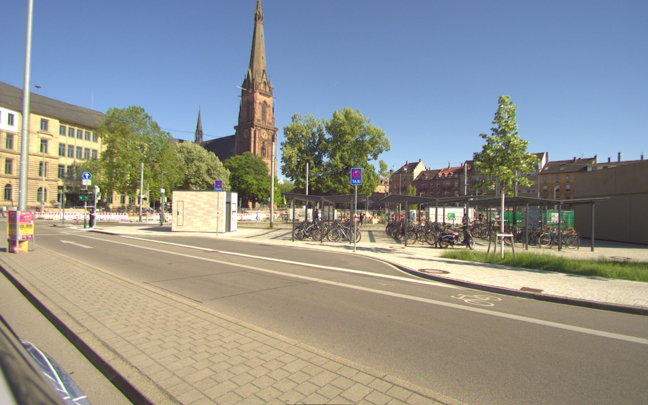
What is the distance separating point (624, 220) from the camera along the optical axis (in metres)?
20.3

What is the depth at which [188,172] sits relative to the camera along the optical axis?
71.2 m

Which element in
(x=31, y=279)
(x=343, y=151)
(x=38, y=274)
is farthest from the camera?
(x=343, y=151)

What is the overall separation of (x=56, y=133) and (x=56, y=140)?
1327mm

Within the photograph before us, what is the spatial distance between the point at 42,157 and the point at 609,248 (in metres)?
84.3

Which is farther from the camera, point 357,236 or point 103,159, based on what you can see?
point 103,159

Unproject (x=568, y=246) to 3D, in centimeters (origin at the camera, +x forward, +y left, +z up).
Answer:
(1764, -1306, -232)

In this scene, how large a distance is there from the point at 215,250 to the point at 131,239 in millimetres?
7341

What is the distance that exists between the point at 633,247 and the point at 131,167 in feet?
217

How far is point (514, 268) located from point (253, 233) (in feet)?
58.7

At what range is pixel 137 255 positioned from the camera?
1105 centimetres

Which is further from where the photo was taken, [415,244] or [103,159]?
[103,159]

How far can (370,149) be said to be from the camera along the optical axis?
59.4 m

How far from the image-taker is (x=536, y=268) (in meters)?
10.1

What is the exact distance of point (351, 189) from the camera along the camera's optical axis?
192 ft

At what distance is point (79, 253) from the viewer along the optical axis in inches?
448

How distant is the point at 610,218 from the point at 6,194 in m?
85.6

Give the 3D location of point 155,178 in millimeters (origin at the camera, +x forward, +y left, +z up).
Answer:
(66211, 32156, 4435)

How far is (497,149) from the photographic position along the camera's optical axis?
38.9 ft

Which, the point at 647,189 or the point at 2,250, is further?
the point at 647,189

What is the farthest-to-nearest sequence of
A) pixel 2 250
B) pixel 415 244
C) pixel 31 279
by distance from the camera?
1. pixel 415 244
2. pixel 2 250
3. pixel 31 279

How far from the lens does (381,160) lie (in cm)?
6378

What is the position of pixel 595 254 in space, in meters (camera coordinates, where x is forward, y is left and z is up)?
(14.89, -12.24, -2.30)
